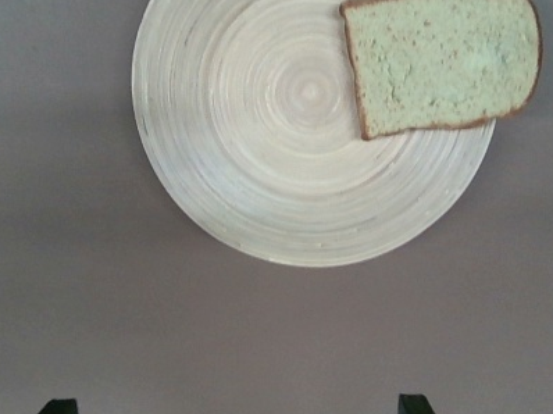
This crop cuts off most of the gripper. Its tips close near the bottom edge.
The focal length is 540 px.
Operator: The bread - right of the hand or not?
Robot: Yes.
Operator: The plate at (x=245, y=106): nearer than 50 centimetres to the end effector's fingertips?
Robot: Yes.
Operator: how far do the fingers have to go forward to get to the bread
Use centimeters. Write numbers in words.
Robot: Twenty-six centimetres.
